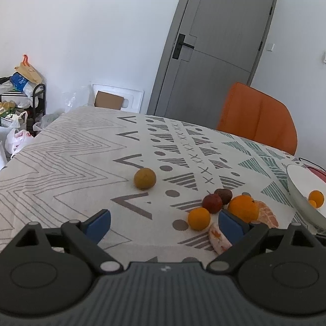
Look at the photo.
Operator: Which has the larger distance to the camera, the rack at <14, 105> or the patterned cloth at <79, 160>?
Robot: rack
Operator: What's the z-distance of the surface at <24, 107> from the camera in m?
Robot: 1.220
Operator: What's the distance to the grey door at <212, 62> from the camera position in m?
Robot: 1.447
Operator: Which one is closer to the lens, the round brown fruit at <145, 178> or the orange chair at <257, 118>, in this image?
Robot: round brown fruit
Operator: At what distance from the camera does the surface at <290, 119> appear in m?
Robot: 0.752
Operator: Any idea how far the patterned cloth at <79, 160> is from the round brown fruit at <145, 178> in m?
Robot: 0.097
